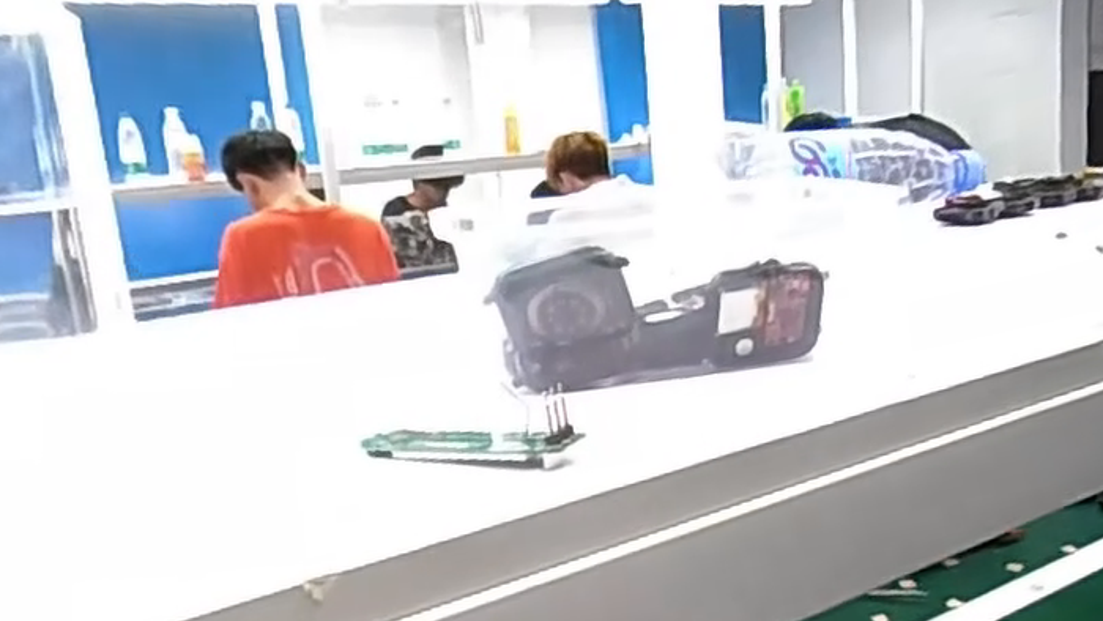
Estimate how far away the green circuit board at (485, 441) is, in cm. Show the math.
Edge pixels: (366, 454), (567, 403)
Actual size ~ 5.9 cm
Size in pixels = sqrt((567 - 366)**2 + (454 - 403)**2) = 207 px
Focal length ~ 1050 px
Distance = focal length * actual size / size in pixels = 1050 * 5.9 / 207 = 29.9 cm
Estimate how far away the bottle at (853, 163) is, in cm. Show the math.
Edge pixels: (723, 142), (984, 175)
Actual size ~ 18.6 cm
Size in pixels = sqrt((984 - 723)**2 + (175 - 142)**2) = 263 px
Distance = focal length * actual size / size in pixels = 1050 * 18.6 / 263 = 74.3 cm
